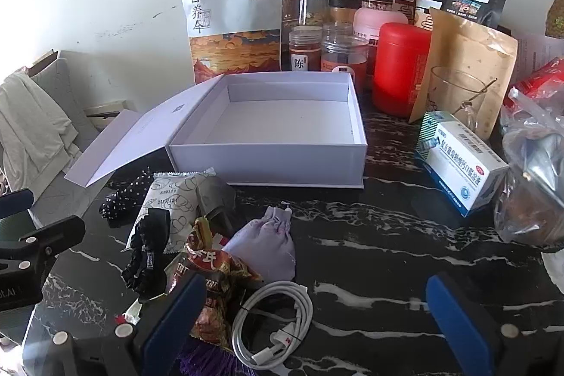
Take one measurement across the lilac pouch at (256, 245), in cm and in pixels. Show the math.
True size ≈ 6.1 cm
Edge pixels: (223, 248), (293, 242)
Apparent size = √((293 - 223)² + (248 - 242)²) = 70 px
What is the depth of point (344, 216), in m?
0.279
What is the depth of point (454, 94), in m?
0.300
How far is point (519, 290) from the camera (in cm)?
20.6
